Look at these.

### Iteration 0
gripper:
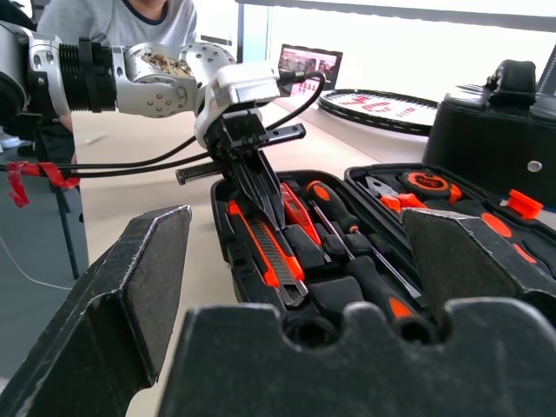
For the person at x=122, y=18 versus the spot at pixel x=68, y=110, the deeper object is the person at x=122, y=18.
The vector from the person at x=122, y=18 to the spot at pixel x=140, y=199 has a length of 83.2 centimetres.

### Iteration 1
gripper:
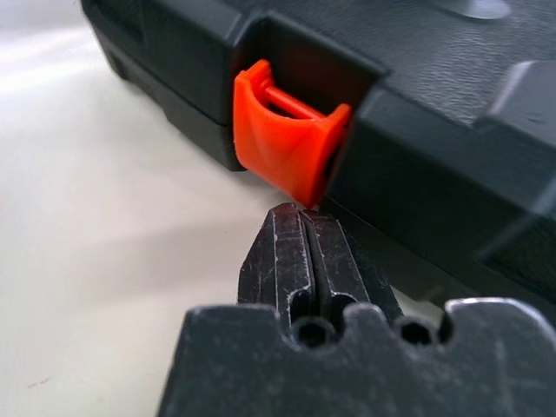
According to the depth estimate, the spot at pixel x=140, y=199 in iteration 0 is 34.0 centimetres from the camera.
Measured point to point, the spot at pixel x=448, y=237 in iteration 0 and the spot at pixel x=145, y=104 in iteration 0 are 29.6 centimetres apart.
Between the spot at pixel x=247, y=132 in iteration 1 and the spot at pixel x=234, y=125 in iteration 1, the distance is 0.6 centimetres.
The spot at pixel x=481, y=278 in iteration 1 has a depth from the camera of 7.4 centimetres.
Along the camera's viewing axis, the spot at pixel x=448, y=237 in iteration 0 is 7.8 centimetres out.
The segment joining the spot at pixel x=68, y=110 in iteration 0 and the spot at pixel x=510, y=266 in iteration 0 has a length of 34.1 centimetres.
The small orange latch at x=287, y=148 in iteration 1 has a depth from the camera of 8.1 centimetres.
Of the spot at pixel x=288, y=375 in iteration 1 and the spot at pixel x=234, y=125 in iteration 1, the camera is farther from the spot at pixel x=234, y=125 in iteration 1.
